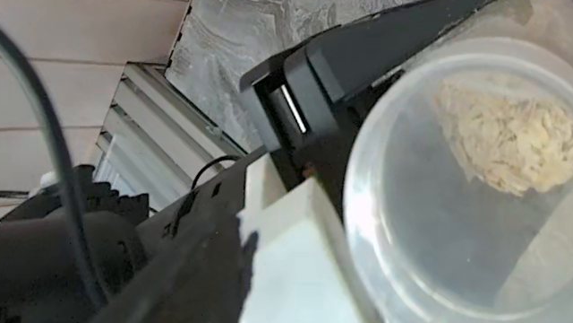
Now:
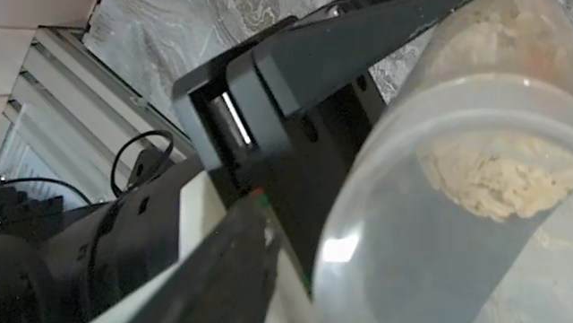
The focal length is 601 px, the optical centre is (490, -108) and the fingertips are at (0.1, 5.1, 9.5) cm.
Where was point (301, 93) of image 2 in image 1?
[345, 83]
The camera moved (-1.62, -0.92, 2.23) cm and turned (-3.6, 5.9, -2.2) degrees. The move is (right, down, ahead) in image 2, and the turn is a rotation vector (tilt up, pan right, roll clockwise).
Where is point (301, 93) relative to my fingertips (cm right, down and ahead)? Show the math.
Match in image 1: (345, 83)
Lens distortion: small
Without the rotation = (345, 83) rotated by (3.6, -5.9, 2.2) degrees = (274, 40)
Shift in y = 40 - 93 = -53 px
Pixels from centre = 40 - (-108) = 148 px
Depth = (focal length * move down - pixels from centre * move ahead) / shift = (601 * (-0.92) - 148 * 2.23) / (-53) = (-552.92 - 330.04) / (-53) = -882.96 / (-53) = 16.7 cm
Right of the camera ~ -5.2 cm
Down from the camera ~ 5.2 cm
Offset = (right, down, depth) - fingertips = (-5.2, 5.2, 16.7) - (0.1, 5.1, 9.5) = (-5.3, 0.1, 7.2) cm
Would closing now pinch that exact spot? no
